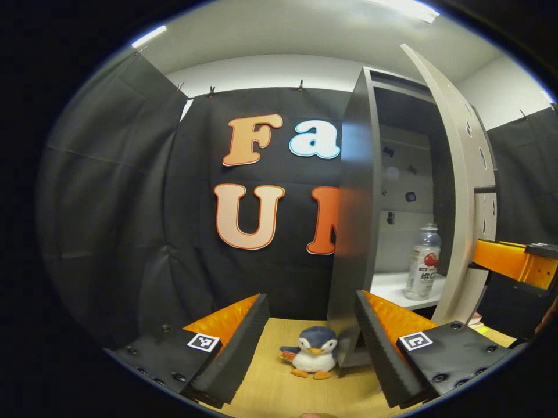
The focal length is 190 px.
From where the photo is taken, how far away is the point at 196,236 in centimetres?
83.2

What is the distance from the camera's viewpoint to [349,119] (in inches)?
19.11

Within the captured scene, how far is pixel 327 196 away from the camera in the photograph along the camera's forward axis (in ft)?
2.262

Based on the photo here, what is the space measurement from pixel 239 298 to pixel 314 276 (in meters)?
0.376

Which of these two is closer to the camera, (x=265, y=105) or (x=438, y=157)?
(x=438, y=157)

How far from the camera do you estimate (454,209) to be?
1.259 ft

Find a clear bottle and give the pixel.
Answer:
(424,262)

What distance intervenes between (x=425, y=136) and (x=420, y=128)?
0.078m

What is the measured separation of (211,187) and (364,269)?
0.732 m

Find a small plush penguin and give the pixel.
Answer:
[313, 357]

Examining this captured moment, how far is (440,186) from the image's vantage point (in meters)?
0.460

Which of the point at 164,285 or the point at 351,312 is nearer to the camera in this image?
the point at 351,312

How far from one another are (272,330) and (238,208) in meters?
0.592

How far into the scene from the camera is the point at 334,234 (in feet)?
2.223

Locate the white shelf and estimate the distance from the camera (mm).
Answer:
(393, 285), 385 mm

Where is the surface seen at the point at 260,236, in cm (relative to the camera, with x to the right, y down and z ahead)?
(-7.8, 12.5, 74.1)

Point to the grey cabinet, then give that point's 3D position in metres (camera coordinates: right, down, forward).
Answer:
[353, 221], at (0.165, 0.032, 0.391)

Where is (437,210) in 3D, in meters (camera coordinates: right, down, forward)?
(0.546, 0.003, 0.471)

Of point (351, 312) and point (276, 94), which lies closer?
point (351, 312)

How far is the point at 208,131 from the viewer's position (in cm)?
82.9

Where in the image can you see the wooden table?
(271,384)

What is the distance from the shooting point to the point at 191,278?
2.598 feet
